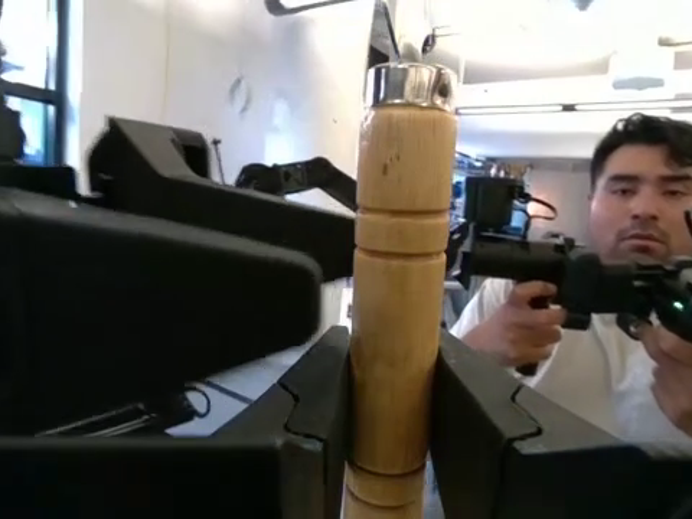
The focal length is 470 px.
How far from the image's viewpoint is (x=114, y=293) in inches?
2.45

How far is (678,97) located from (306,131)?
312.6 cm

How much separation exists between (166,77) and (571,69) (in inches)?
138.68

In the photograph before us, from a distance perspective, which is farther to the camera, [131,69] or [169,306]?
[131,69]

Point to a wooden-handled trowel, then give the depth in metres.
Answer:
(404,245), 0.083 metres

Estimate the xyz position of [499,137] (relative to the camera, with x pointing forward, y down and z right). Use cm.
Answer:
(480.6, -124.7, 156.9)

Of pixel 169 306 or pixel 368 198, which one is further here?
pixel 368 198

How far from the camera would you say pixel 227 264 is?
2.49 inches

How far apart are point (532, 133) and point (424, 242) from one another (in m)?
5.073

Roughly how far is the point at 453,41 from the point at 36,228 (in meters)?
5.058

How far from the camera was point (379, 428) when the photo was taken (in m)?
0.087

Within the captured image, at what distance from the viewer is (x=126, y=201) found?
0.118 m

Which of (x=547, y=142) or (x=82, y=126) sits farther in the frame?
(x=547, y=142)

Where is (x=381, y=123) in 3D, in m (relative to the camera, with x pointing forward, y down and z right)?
(0.082, -0.024, 0.006)

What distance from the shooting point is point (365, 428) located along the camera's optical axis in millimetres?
88

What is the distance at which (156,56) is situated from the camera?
8.977 feet

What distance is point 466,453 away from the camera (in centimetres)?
6.9

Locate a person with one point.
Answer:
(637, 216)

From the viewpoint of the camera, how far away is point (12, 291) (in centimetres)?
6.1
